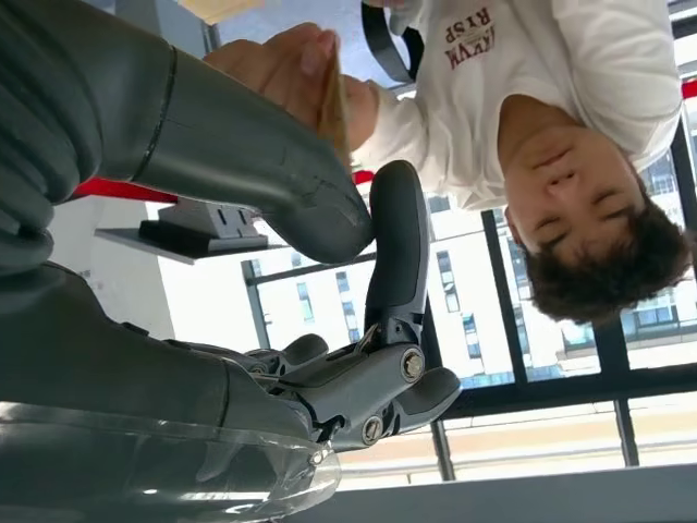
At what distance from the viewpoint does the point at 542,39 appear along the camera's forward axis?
26.54 inches

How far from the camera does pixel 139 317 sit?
2189 millimetres

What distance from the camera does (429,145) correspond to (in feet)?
2.509

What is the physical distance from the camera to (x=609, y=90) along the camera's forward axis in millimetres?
636

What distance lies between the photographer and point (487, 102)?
71.6 cm

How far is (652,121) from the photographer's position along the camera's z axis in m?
0.639

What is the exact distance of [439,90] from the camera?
0.744 metres

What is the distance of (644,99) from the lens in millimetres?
629

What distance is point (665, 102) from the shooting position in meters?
0.630
